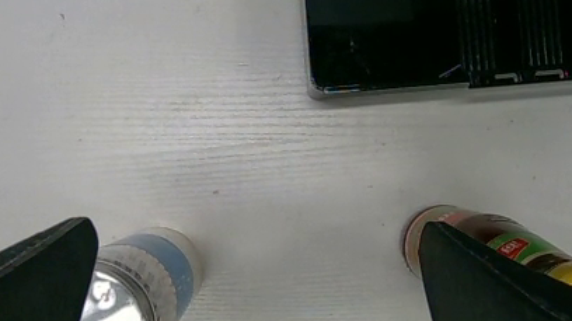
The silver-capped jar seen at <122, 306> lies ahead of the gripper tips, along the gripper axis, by 1.5 cm.
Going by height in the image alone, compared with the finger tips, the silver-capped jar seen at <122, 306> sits lower.
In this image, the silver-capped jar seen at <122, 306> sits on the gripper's left.
